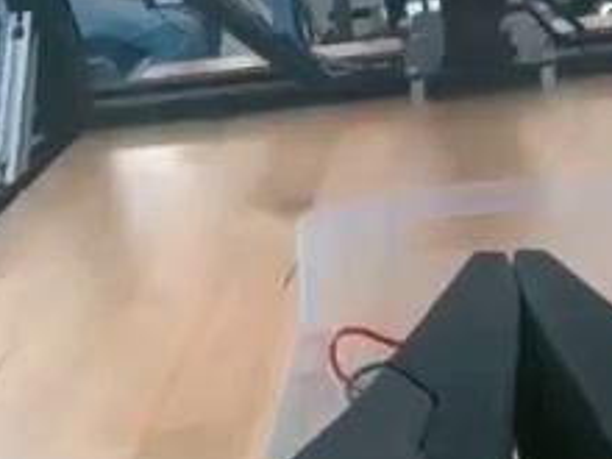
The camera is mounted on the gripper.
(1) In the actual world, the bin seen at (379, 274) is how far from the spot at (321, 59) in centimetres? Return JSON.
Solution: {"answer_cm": 33}
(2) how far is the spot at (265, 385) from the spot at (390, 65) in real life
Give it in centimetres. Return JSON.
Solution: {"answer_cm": 41}
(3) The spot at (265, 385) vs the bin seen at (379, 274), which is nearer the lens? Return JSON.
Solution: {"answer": "spot at (265, 385)"}
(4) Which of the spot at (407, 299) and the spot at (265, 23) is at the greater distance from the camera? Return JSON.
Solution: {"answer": "spot at (265, 23)"}
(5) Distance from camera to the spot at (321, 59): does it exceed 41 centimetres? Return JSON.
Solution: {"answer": true}
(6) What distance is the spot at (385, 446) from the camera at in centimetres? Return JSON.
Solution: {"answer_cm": 6}
